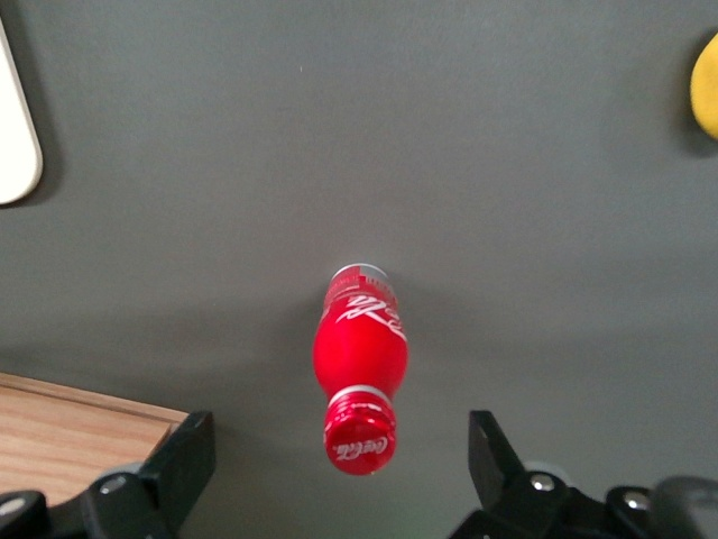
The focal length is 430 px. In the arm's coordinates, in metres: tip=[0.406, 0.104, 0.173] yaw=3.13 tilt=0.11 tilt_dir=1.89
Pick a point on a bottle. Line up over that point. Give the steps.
Bottle: at (360, 343)
Going straight down, the gripper lands at: (338, 397)
Gap right in the picture ≈ 0.010 m
Gap up in the picture ≈ 0.009 m
Picture right, in the arm's axes = (cos(yaw), sin(yaw)) = (cos(3.13), sin(3.13)) = (-1.000, 0.012)
Picture up, in the arm's axes = (-sin(yaw), cos(yaw)) = (-0.012, -1.000)
Move = gap right * picture right + gap up * picture up = 0.010 * (-1.000, 0.012) + 0.009 * (-0.012, -1.000) = (-0.010, -0.009) m
Target = tip + move = (0.406, 0.104) + (-0.010, -0.009) = (0.396, 0.095) m
Length of the move = sqrt((-0.010)^2 + (-0.009)^2) = 0.013 m
Lined up already (within 0.02 m)? 0.013 < 0.02, so yes
